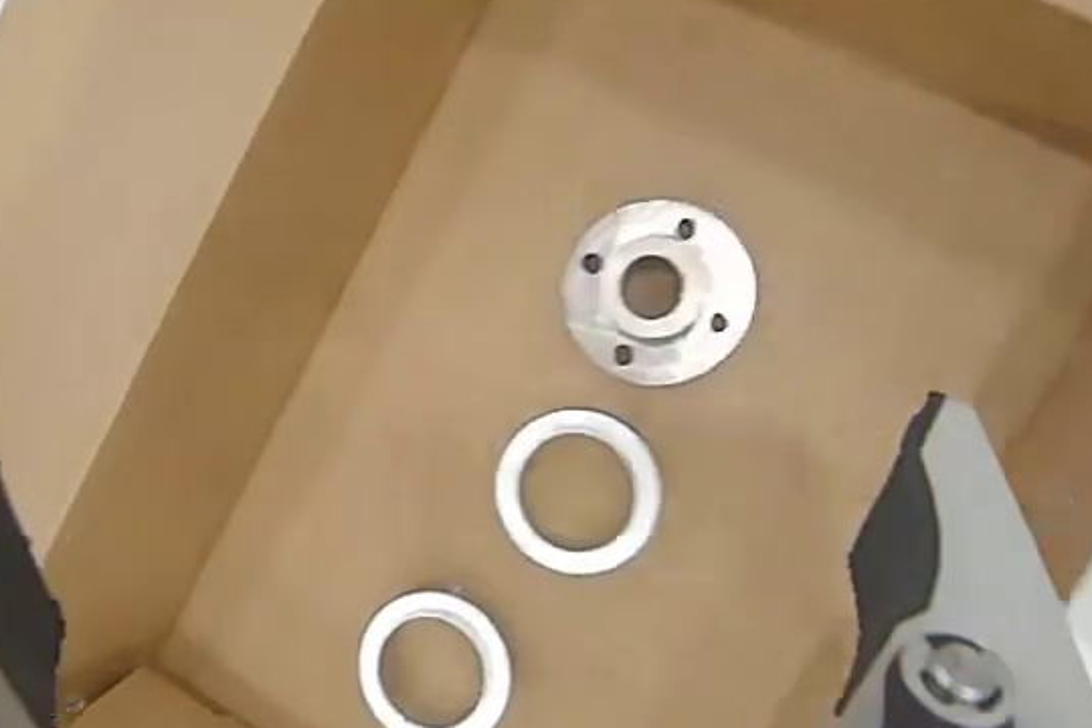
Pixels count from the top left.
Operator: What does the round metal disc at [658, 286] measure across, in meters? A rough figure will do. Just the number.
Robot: 0.06
